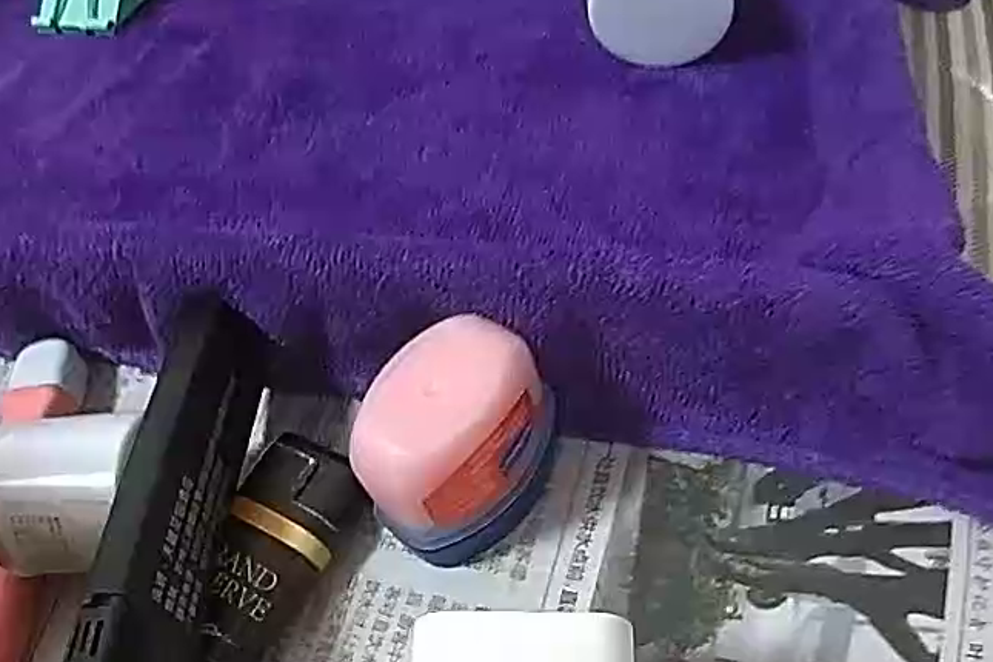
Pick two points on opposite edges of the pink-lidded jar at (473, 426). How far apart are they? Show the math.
Actual size ≈ 3.2 cm
Edges: (372, 499), (541, 379)
Size in pixels = sqrt((541 - 372)^2 + (499 - 379)^2) = 207 px
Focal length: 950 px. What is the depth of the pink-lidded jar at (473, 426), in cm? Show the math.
Depth = focal length * actual size / size in pixels = 950 * 3.2 / 207 = 14.7 cm
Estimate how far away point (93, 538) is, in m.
0.15
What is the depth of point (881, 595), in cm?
15.1
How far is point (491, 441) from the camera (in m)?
0.14
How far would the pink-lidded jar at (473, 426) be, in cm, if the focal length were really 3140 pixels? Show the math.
Depth = focal length * actual size / size in pixels = 3140 * 3.2 / 207 = 48.5 cm
